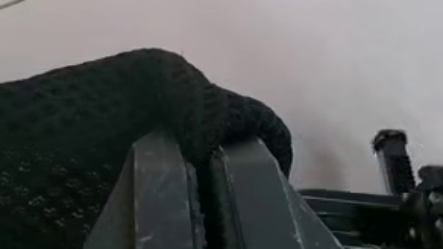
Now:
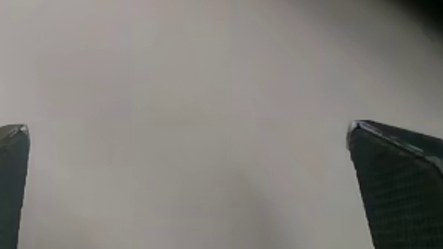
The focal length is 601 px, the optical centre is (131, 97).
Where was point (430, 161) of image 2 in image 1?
on the gripper
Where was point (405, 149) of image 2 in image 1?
on the gripper
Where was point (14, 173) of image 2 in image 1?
on the gripper
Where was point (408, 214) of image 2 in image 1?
on the gripper
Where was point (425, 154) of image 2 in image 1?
on the gripper
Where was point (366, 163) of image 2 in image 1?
on the gripper
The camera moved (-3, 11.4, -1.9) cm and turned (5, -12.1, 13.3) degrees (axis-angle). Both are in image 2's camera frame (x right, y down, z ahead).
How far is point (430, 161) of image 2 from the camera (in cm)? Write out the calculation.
In image 1: it moves with the camera, so can't triangulate
Estimated depth: about 7.7 cm
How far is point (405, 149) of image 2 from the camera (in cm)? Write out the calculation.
In image 1: it moves with the camera, so can't triangulate
Estimated depth: about 8.4 cm
